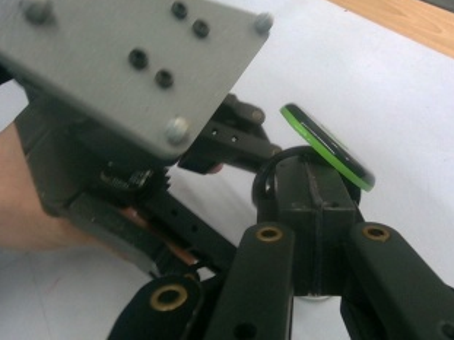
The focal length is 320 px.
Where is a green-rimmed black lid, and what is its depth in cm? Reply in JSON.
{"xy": [311, 132], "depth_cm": 12.0}
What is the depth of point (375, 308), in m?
0.069
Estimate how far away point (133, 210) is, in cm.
9.5
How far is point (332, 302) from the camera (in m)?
0.190
